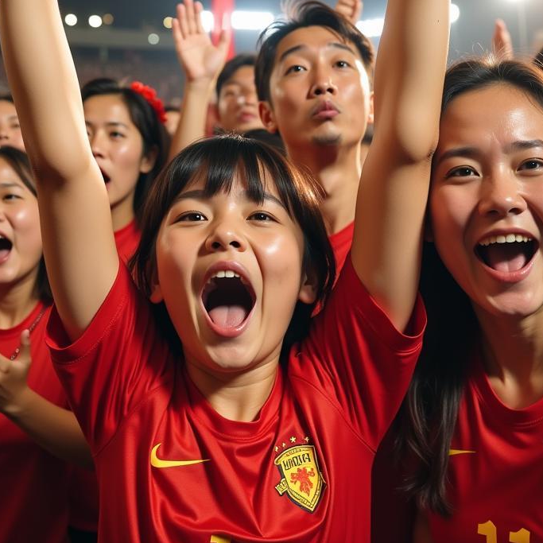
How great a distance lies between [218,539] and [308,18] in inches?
84.7

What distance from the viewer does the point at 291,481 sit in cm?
146

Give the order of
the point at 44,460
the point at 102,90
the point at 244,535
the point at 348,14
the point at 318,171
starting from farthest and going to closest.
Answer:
the point at 348,14 > the point at 102,90 > the point at 318,171 > the point at 44,460 > the point at 244,535

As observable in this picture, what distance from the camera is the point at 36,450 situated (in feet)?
6.93

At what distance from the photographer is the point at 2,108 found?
370 cm

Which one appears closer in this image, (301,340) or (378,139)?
(378,139)

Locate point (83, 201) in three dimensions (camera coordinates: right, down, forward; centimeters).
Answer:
(-38, -14, 142)

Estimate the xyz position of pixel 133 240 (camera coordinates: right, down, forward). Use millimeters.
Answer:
(-566, -129, 2897)

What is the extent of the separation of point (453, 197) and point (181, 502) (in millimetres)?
835

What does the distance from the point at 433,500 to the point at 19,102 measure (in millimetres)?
1206

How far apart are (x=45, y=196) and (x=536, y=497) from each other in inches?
46.4

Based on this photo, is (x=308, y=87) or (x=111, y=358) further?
(x=308, y=87)

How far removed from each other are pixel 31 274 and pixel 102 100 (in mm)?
1018

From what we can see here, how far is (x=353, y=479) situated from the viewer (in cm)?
151

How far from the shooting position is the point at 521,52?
193 centimetres

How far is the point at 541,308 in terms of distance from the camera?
5.01 feet

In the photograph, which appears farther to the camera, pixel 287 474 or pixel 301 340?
pixel 301 340

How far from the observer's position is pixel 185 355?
1.63 meters

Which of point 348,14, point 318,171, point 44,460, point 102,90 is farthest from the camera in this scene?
point 348,14

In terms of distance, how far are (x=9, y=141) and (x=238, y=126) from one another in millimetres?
1256

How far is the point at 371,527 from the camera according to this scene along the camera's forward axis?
1.89 meters

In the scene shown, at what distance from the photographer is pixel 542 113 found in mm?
1497

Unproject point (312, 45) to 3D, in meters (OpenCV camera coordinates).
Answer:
(0.16, -0.88, 2.68)
